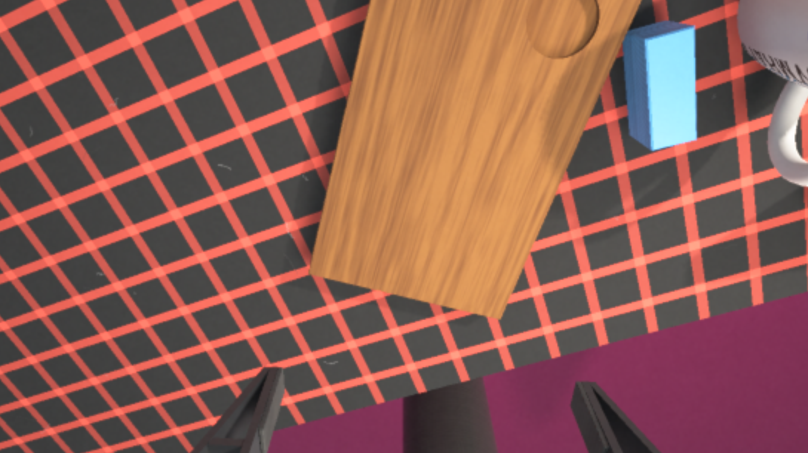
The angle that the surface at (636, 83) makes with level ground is 90°.
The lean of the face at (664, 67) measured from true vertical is 90°.
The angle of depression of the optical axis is 65°.
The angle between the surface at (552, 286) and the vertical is 90°.
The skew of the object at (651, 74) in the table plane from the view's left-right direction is 75°.
